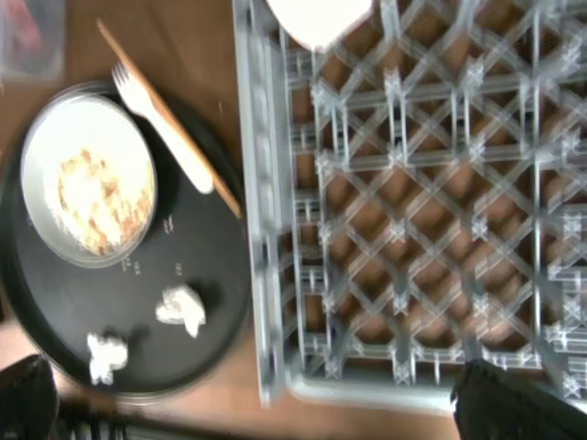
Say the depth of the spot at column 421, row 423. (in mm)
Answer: 418
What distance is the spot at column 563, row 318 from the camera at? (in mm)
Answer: 366
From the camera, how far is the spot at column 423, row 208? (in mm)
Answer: 391
